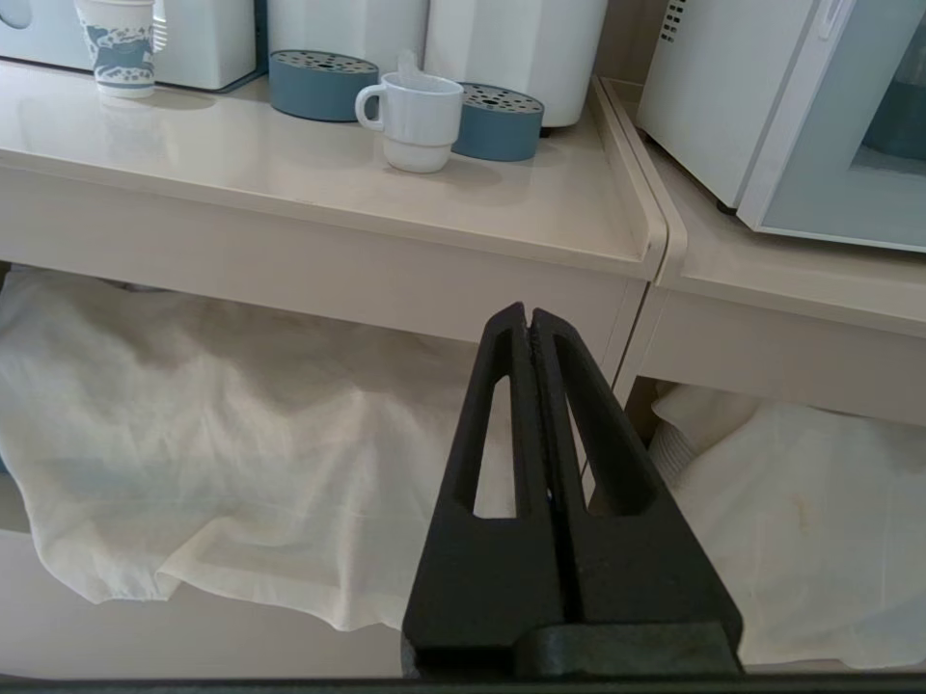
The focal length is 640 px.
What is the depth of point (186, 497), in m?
0.793
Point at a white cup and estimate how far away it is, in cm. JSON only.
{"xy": [420, 107], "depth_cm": 53.9}
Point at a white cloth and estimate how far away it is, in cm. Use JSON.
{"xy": [223, 430], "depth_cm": 75.5}
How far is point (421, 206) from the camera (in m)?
0.512
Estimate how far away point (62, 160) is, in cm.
48.2
